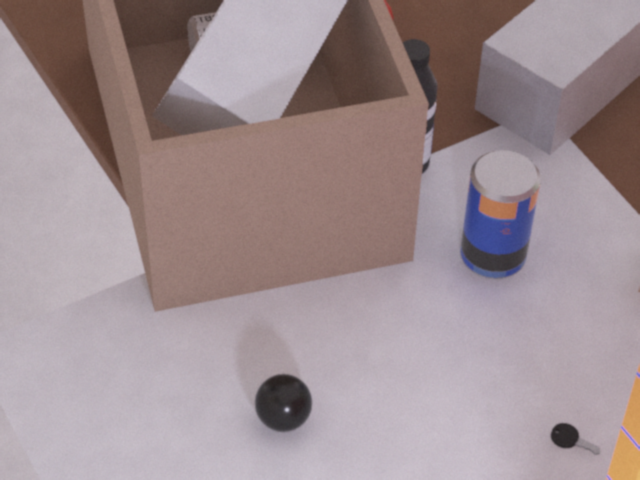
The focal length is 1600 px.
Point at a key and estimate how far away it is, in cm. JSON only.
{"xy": [571, 438], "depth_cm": 144.9}
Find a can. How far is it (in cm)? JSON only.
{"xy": [499, 214], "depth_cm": 149.3}
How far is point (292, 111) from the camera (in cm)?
171.2
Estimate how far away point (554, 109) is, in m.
1.632
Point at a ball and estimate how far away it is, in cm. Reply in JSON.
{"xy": [283, 403], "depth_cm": 141.5}
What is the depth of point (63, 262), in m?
2.541
